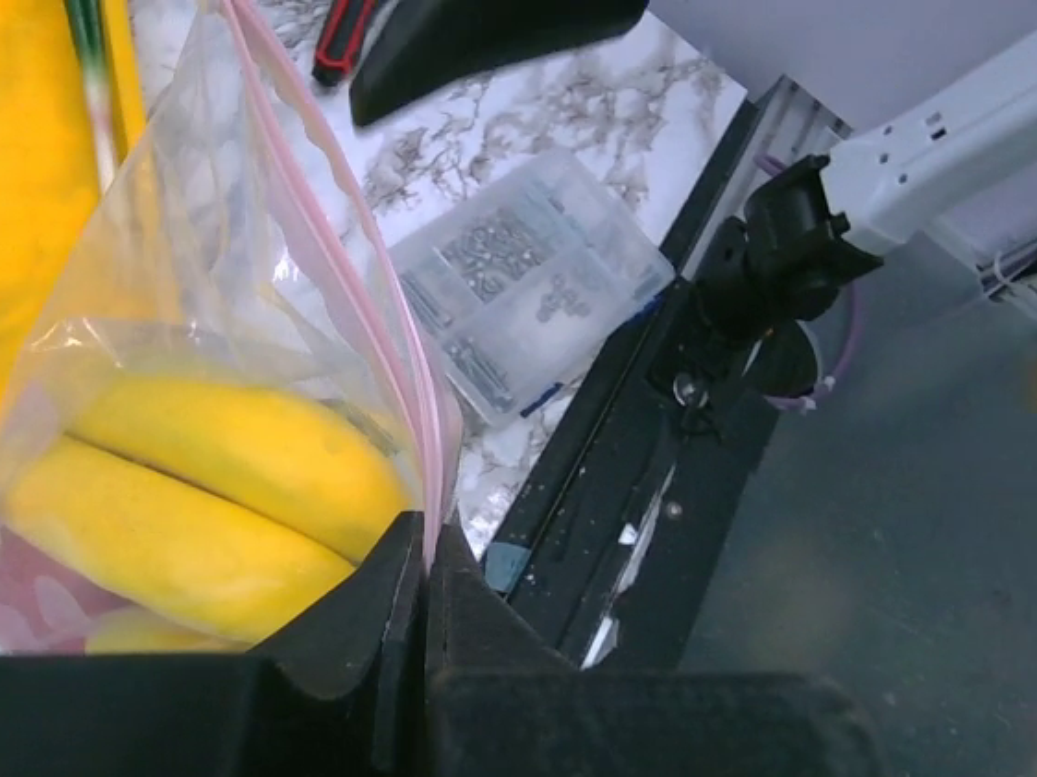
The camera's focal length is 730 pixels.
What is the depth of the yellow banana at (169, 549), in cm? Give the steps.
Actual size ≈ 2.6 cm
Opposite edges: (145, 606), (195, 489)
Size in pixels = √((195 - 145)² + (606 - 489)²) = 127 px
Depth = focal length · actual size / size in pixels = 730 · 2.6 / 127 = 14.9 cm
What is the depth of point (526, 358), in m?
0.50
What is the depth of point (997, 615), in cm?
59.6
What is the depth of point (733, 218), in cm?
63.1
